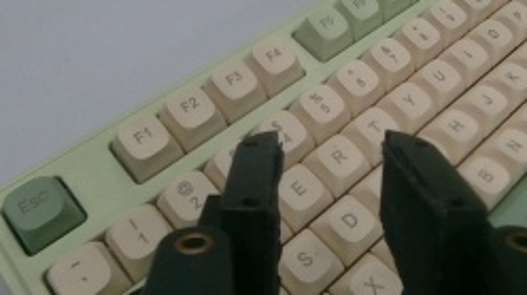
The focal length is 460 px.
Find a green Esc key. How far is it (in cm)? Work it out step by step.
Pixel: (43, 213)
Edge pixels: (23, 184), (58, 237)
Size in pixels = sqrt((58 - 23)**2 + (237 - 184)**2) = 64 px
Real size ~ 1.9 cm
Depth = focal length * real size / size in pixels = 460 * 1.9 / 64 = 13.7 cm
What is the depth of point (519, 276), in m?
0.064
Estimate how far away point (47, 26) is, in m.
0.234
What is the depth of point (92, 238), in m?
0.142
